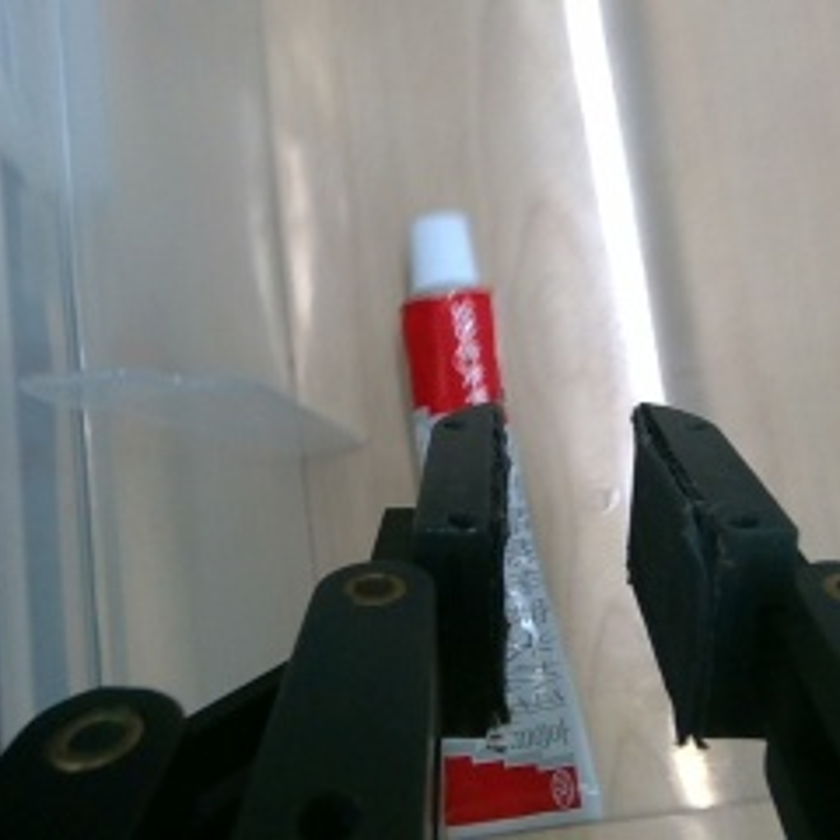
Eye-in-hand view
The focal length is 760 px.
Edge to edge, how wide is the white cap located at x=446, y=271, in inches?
I'd estimate 0.6in.

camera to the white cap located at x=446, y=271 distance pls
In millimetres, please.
About 183mm.

